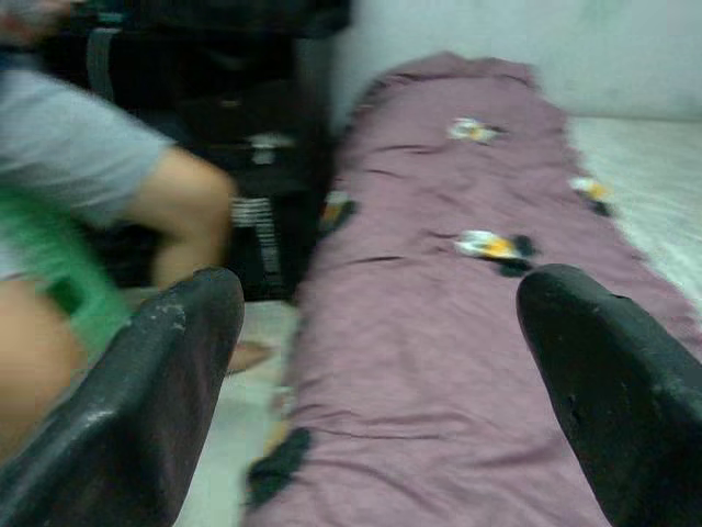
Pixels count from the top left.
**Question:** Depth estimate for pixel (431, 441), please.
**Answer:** 43.2 cm

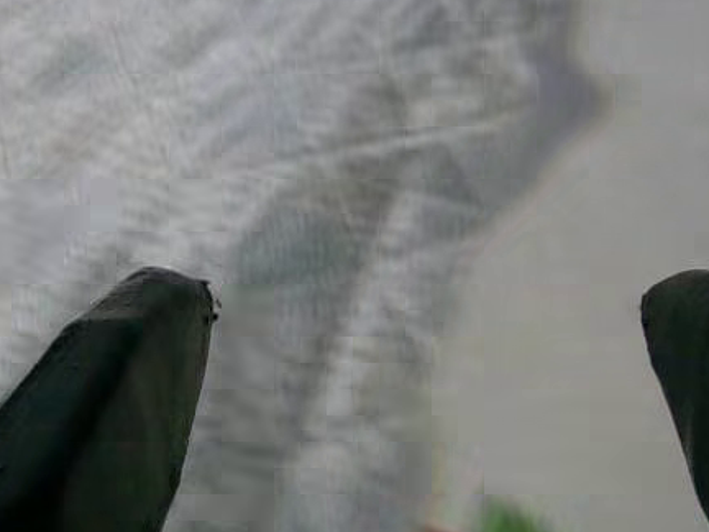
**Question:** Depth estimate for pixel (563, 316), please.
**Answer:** 23.4 cm

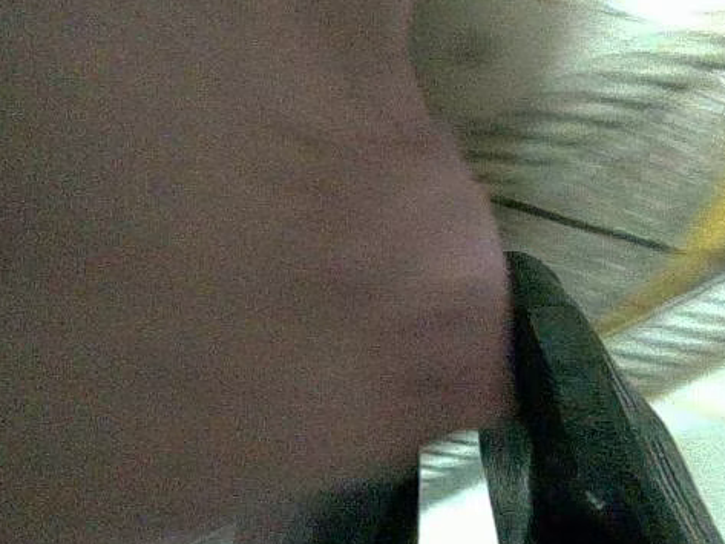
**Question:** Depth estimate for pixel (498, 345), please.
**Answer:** 7.1 cm

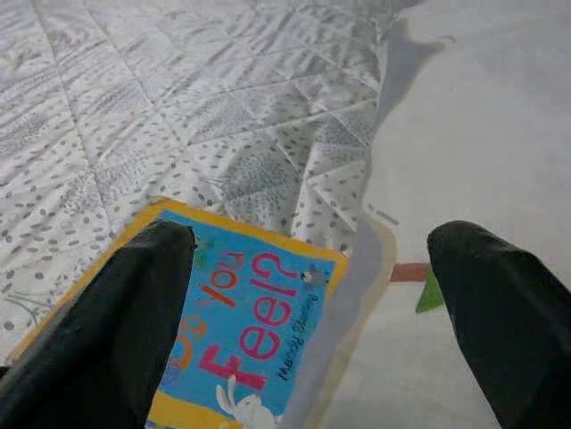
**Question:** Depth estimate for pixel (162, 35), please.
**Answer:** 66.5 cm

